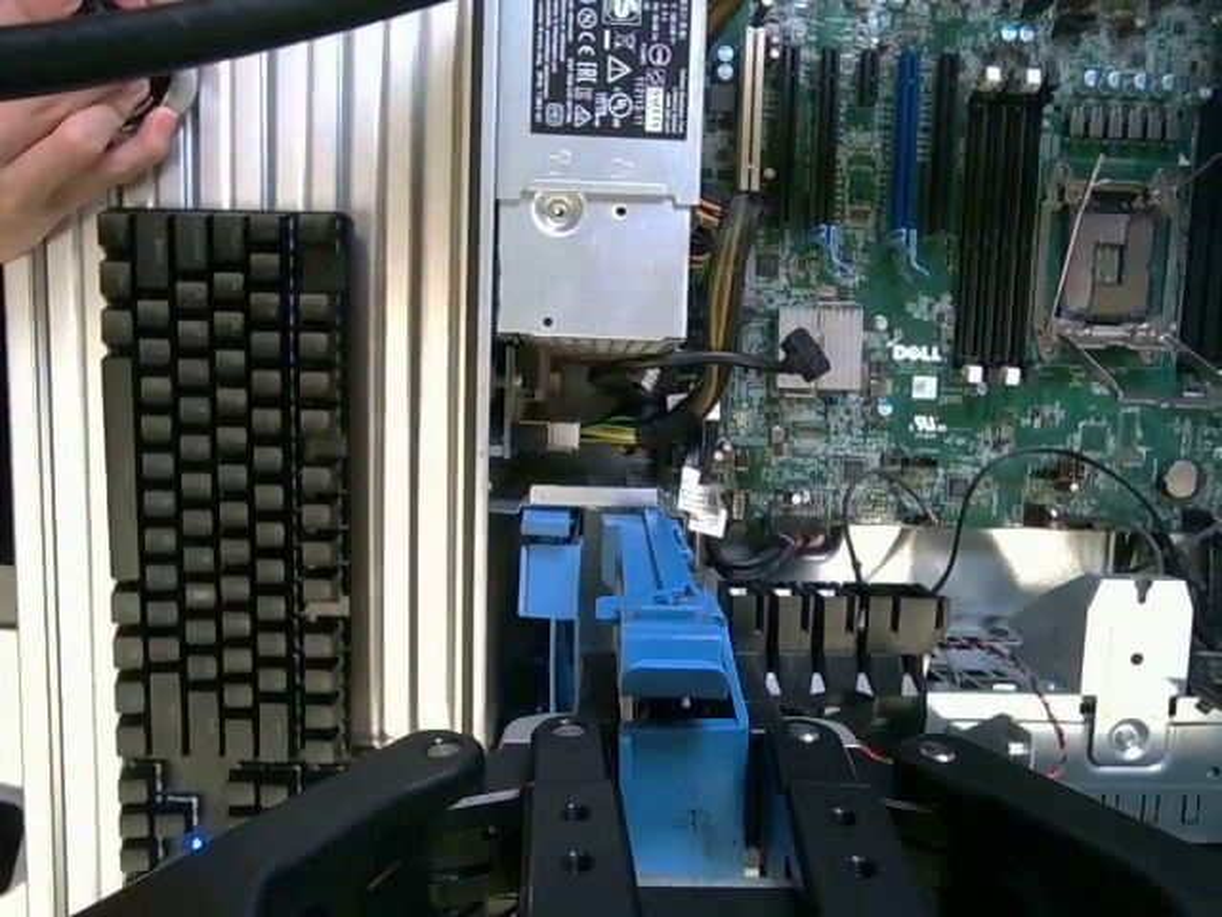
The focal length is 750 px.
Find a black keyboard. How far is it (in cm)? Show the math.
Location: (226, 304)
Edges: (111, 543), (348, 543)
Apparent size = 348 - 111 = 237 px
Actual size ≈ 12.1 cm
Distance = focal length * actual size / apparent size = 750 * 12.1 / 237 = 38.3 cm
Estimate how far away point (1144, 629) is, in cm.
33.3
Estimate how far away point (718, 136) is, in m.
0.385
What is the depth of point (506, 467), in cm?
28.8
